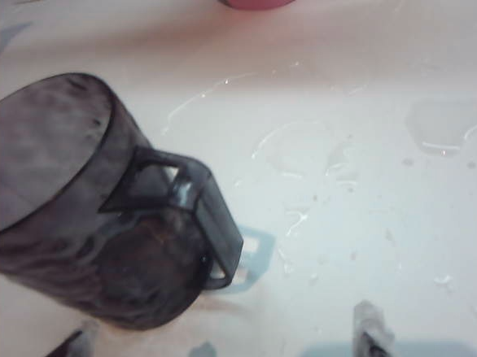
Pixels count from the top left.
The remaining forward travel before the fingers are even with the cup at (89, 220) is 3.7 cm.
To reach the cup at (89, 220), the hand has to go left.
